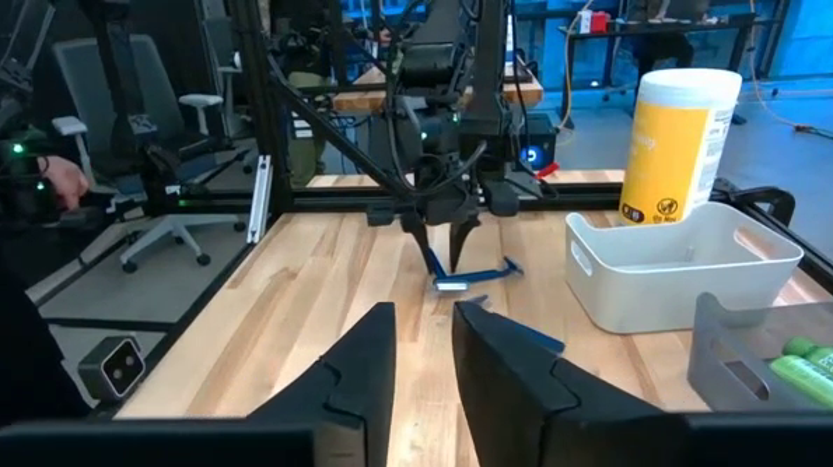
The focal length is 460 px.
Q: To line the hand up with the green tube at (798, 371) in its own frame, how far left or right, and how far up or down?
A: Right by 12.8 inches; down by 6.6 inches.
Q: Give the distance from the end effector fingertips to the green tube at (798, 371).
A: Roughly 16.7 inches.
